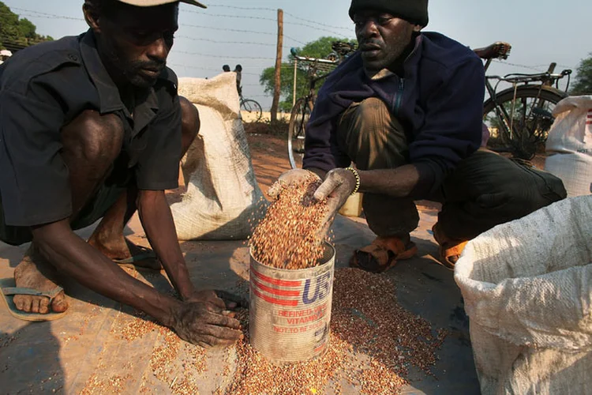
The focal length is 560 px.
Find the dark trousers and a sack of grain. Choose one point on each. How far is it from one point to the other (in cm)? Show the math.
Dark trousers: at (459, 191), depth: about 152.4 cm
Sack of grain: at (216, 166), depth: about 171.2 cm
Gap in the image plane: about 69.5 cm
Depth gap = 171.2 - 152.4 = 18.8 cm
Total distance = sqrt(gap in the image plane^2 + depth gap^2) = sqrt(69.5^2 + 18.8^2) = 72.0 cm
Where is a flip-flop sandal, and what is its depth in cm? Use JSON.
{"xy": [382, 254], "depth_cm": 156.8}
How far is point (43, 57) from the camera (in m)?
1.135
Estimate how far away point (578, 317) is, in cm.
89.1
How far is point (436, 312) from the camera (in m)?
1.375
